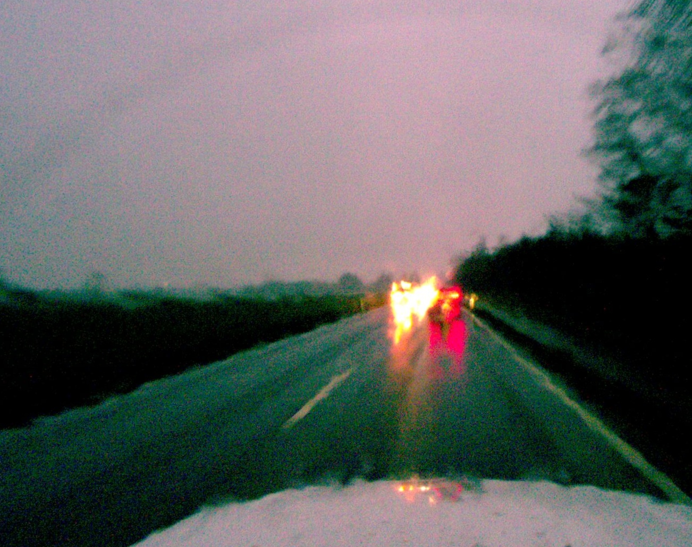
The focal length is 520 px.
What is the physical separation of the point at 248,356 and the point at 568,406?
9420 mm

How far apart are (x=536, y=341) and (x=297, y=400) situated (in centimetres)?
881

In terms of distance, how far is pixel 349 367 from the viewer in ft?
32.8

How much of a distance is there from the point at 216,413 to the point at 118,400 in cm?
281

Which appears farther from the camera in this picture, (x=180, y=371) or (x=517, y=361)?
(x=180, y=371)

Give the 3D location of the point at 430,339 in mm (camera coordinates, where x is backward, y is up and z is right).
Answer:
(-25006, -3210, 4188)

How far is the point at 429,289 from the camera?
25.1m

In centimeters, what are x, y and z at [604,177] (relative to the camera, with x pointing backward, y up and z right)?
(-1353, 268, 723)

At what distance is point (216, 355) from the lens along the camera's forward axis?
1533cm

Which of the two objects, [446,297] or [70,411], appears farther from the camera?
[446,297]

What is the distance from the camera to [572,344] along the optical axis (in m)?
13.6

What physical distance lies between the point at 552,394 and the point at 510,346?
5528mm

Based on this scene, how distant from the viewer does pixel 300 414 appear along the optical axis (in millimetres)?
6431

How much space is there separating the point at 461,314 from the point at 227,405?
19089 millimetres

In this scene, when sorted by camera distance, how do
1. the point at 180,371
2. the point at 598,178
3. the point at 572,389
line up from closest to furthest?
1. the point at 572,389
2. the point at 180,371
3. the point at 598,178

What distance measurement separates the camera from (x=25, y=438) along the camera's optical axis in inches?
278

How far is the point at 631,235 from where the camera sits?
75.1 feet

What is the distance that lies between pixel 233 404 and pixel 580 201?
103ft

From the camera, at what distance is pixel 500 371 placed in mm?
8581

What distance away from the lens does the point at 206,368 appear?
12.1 metres

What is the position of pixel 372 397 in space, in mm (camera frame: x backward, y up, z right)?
(-7159, -1691, 387)

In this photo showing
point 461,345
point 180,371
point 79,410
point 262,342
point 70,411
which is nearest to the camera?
point 79,410

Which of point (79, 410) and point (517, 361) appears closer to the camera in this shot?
point (79, 410)
